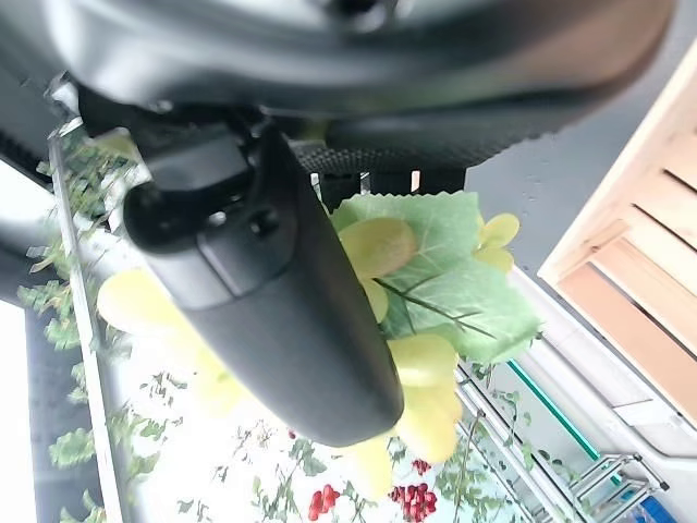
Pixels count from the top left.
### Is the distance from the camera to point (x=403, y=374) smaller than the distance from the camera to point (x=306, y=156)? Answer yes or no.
no

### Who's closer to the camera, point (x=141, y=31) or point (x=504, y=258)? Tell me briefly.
Point (x=141, y=31), it seems.

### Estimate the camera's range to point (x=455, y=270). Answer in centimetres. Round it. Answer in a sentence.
That's 11 cm.

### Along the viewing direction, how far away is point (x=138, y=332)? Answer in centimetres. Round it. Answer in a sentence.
The depth is 10 cm.

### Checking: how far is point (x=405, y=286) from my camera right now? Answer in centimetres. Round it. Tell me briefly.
About 11 cm.

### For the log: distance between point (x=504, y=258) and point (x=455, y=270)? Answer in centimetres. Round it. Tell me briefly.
Estimated: 2 cm.

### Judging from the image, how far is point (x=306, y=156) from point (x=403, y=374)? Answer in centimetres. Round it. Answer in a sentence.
I'd say 7 cm.

